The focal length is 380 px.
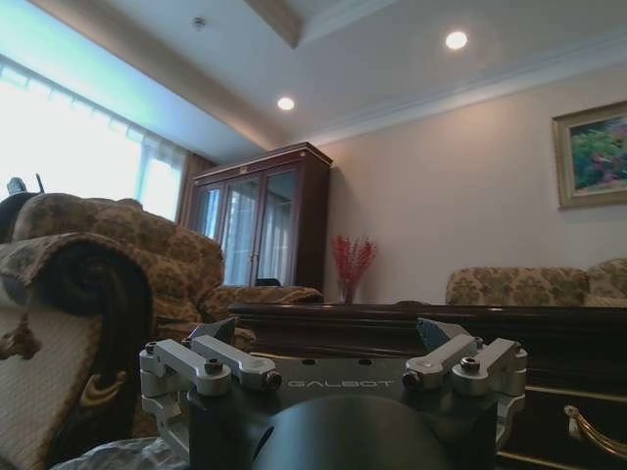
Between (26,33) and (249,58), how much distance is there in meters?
1.570

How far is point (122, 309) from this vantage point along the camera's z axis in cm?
106.7

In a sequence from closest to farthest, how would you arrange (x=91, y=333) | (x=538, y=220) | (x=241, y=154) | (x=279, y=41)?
(x=91, y=333), (x=538, y=220), (x=279, y=41), (x=241, y=154)

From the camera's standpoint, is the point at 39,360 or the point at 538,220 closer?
the point at 39,360

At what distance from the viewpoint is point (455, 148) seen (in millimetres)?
3012

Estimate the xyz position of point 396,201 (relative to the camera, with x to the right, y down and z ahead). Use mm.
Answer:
(727, -309, 3196)

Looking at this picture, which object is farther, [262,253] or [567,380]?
[262,253]

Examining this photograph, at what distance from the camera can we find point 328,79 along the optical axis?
3.235 m

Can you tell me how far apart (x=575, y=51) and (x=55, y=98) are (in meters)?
4.131

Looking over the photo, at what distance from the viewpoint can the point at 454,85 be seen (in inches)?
123.37

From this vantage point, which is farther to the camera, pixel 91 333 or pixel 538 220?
pixel 538 220

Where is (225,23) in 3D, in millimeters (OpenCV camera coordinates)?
(-593, -1539, 2716)

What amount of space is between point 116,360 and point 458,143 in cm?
281.6

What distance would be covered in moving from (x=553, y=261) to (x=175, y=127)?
11.284 feet

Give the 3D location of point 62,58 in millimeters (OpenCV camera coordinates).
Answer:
(-1911, -1398, 2941)

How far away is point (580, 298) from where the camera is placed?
6.703 feet

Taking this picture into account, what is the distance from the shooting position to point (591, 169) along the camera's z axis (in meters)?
2.418

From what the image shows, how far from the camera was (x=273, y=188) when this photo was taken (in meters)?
3.546

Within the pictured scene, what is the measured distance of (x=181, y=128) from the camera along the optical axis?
12.554 ft

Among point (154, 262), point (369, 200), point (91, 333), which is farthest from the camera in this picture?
point (369, 200)

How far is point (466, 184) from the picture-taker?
2.879m

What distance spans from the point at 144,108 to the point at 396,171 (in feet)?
7.722

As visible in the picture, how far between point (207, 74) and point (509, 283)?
2.857m
